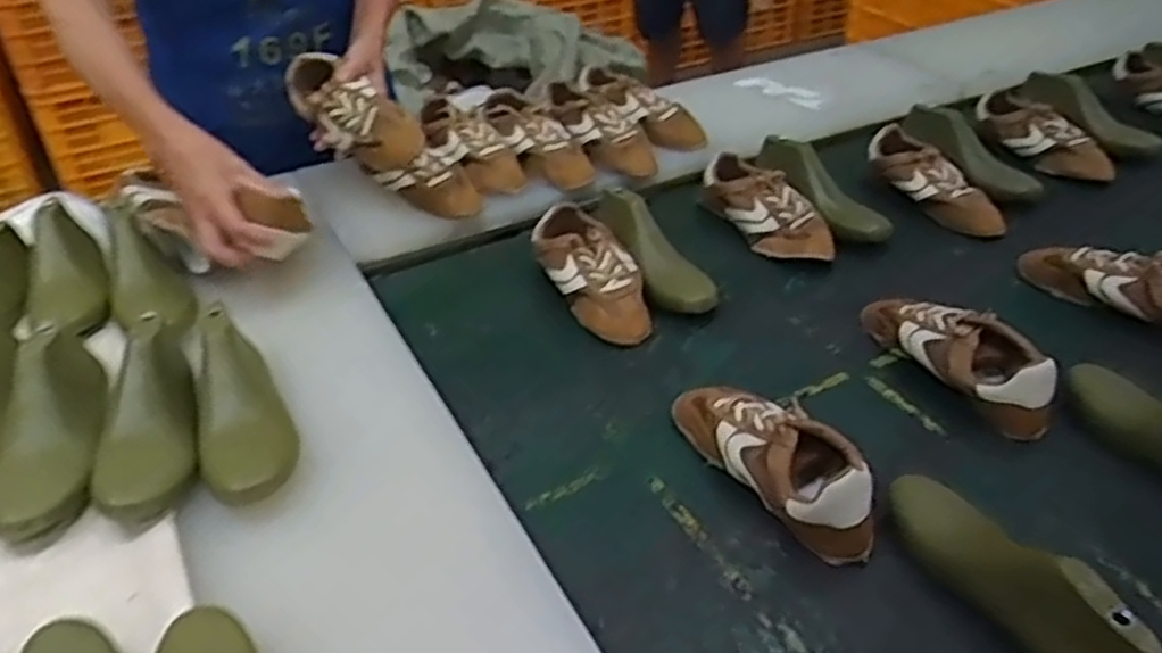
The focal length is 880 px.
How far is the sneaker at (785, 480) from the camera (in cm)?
76.8
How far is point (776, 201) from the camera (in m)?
1.085
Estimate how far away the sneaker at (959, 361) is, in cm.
89.1
